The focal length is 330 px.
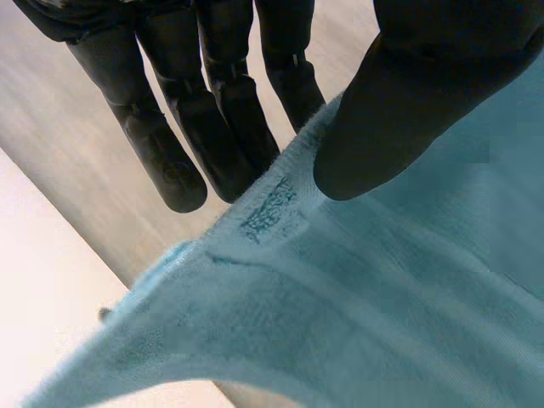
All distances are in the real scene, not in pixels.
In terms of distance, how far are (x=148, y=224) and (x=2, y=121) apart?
345 mm

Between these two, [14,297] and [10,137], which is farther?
[10,137]

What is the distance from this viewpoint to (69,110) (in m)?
0.618

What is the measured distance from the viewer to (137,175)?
2.039ft

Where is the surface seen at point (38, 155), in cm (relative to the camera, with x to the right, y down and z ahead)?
(-44.9, -9.9, 63.4)

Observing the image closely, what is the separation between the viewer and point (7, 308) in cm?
50.2

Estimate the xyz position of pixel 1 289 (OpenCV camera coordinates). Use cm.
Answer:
(-41.6, 12.7, 50.7)

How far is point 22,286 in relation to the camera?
0.524 meters

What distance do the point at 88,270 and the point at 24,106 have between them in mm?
337

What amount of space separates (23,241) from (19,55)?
0.350 meters

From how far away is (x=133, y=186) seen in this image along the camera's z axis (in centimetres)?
62.3

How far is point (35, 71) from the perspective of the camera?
61.7 cm

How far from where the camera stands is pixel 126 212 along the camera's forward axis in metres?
0.626

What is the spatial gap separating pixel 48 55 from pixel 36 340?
49.6cm

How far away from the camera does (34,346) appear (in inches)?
19.54

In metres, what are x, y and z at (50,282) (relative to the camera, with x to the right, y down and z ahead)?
(-0.370, 0.126, 0.550)

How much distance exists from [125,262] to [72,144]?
247 millimetres

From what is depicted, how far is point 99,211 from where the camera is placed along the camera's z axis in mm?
632

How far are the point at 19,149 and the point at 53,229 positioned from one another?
17.9 cm
